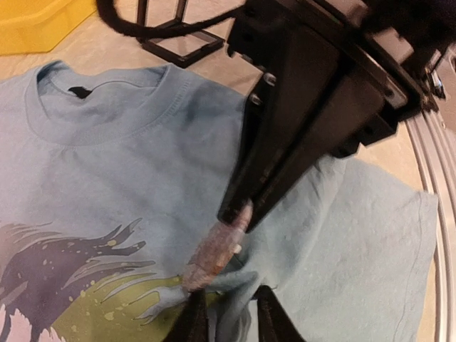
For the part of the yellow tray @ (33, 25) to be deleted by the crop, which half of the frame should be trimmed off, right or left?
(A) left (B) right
A
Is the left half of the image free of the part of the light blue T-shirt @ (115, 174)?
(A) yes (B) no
B
